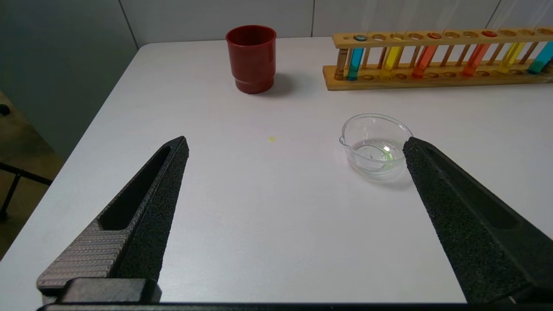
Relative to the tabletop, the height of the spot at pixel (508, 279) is 21.5 centimeters.
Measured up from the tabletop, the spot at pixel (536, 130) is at 0.0 centimeters.
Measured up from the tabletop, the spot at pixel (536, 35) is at 8.6 centimeters.
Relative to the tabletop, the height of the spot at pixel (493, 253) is 21.5 centimeters.
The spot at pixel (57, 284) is 22.1 centimeters above the tabletop.
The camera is 28.5 centimeters above the tabletop.
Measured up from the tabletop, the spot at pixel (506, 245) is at 21.8 centimeters.
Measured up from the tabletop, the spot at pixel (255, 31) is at 7.6 centimeters.
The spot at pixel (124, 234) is 21.7 centimeters above the tabletop.
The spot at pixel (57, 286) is 22.1 centimeters above the tabletop.
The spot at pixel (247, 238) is 0.0 centimeters above the tabletop.
